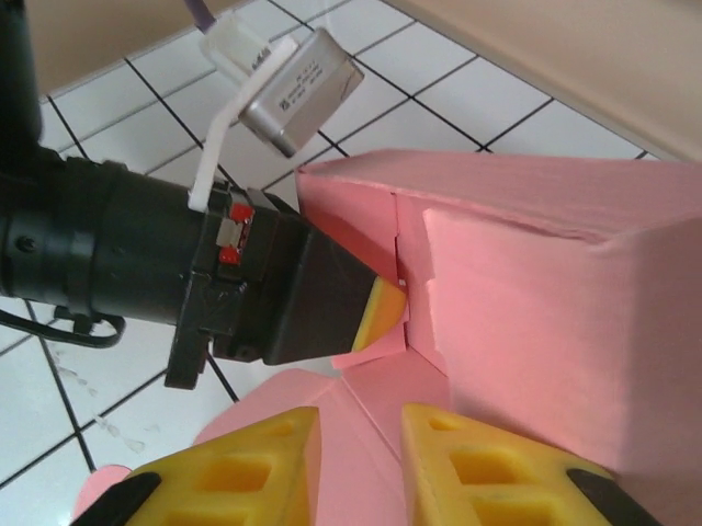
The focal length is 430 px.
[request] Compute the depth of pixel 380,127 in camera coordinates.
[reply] approx. 42.8 cm
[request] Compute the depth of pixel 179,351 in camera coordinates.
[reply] approx. 13.9 cm
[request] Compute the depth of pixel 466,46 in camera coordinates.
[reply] approx. 48.5 cm
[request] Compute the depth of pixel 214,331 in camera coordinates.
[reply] approx. 14.2 cm
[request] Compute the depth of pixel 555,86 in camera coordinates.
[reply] approx. 43.7 cm
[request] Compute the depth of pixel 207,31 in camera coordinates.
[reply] approx. 17.2 cm
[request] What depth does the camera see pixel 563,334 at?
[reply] approx. 6.2 cm
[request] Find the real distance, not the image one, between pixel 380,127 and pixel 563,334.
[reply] approx. 39.5 cm
